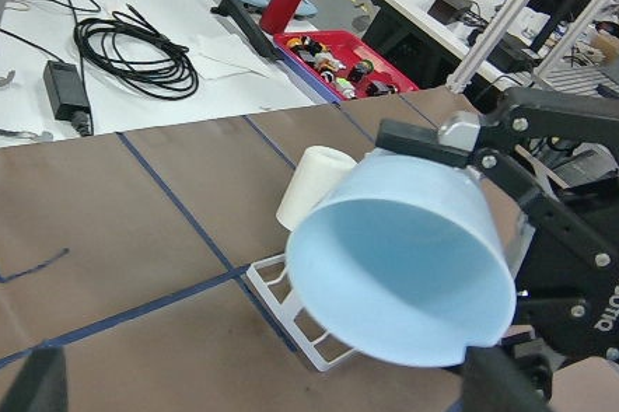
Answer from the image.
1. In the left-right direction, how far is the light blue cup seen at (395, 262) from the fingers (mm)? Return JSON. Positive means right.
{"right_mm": 70}
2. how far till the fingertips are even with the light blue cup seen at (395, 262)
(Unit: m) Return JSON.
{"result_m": 0.145}
